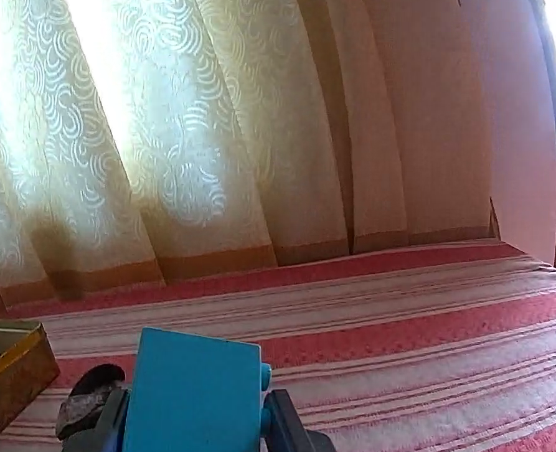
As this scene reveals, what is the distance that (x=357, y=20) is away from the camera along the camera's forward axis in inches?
16.81

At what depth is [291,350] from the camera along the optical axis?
313mm

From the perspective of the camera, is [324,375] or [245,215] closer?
[324,375]

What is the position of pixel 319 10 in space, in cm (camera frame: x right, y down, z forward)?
(6.5, -27.2, 42.7)

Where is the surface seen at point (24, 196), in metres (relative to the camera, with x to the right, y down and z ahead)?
(-0.355, -0.058, 0.462)

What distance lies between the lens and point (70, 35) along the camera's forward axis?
0.383 meters

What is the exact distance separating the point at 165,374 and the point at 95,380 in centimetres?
17.0

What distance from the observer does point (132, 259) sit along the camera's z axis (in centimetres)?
47.9

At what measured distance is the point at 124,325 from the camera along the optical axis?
0.393m

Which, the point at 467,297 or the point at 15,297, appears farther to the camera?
the point at 15,297

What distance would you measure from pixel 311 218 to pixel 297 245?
42mm

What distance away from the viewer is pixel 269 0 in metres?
0.422

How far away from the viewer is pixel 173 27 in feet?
1.315

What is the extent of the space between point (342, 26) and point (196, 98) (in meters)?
0.203

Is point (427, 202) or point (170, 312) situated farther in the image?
point (427, 202)

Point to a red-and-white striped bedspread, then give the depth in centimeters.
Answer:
(441, 370), 26.3 centimeters

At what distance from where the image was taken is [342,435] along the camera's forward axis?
8.27 inches

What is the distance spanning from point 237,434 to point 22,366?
0.263m
